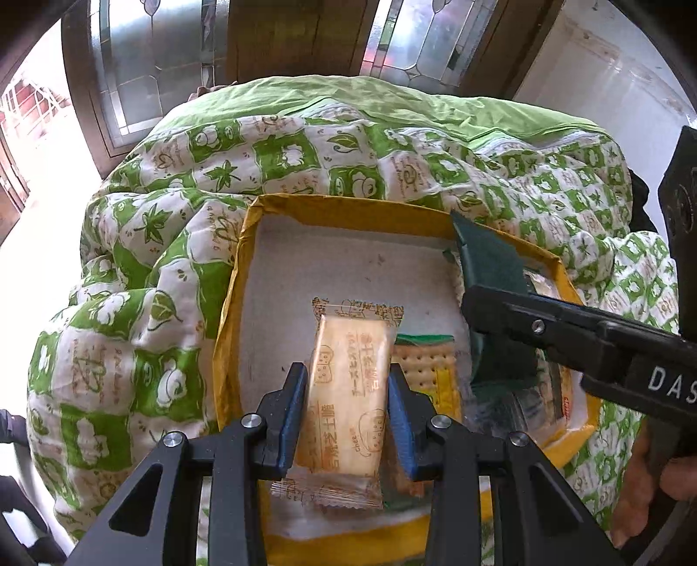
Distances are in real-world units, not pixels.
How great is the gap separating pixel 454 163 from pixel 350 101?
7.32 inches

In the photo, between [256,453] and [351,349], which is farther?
[351,349]

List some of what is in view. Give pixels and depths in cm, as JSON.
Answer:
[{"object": "green-edged cracker packet", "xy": [424, 361], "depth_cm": 14.6}, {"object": "yellow-rimmed tray", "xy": [237, 278], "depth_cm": 11.8}, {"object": "pale cheese-biscuit packet", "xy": [348, 392], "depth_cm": 10.6}]

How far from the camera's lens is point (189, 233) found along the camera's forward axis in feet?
0.395

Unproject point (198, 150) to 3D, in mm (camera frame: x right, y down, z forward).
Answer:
(-116, -118, 165)

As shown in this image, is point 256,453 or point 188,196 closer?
point 256,453

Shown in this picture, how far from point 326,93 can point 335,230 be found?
0.817ft

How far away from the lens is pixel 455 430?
0.071m

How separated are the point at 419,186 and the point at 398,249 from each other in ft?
0.180

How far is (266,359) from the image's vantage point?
136mm

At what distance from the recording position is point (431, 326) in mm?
174

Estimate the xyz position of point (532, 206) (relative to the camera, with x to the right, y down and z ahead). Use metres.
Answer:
(0.209, -0.104, 0.230)

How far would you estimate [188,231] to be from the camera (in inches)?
4.77

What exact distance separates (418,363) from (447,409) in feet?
0.109

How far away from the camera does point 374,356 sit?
11.5 centimetres

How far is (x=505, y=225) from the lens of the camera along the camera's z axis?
209 mm

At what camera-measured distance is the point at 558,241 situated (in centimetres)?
22.3

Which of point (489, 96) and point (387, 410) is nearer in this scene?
point (387, 410)
